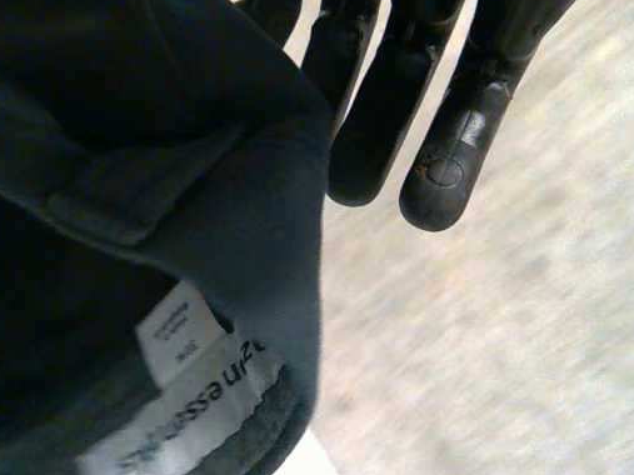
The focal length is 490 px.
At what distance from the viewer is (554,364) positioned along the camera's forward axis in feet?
2.027

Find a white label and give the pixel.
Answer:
(199, 421)

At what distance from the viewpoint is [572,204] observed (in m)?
0.617

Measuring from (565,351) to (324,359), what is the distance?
31.2 centimetres

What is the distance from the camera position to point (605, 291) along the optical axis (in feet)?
1.968

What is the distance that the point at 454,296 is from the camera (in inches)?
26.19

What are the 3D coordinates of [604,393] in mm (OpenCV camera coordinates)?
(330, 179, 597)

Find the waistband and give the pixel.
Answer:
[49,108]

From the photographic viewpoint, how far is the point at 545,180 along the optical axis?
2.063 ft

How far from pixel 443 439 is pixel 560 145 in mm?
403

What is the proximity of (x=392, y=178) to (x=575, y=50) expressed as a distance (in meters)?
0.273

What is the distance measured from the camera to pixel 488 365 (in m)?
0.646

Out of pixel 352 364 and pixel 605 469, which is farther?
pixel 352 364

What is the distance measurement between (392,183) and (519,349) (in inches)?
10.56

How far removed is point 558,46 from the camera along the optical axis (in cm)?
62.5

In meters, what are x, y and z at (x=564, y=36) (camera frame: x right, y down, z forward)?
(0.308, -0.251, 0.623)

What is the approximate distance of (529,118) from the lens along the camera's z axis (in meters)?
0.638
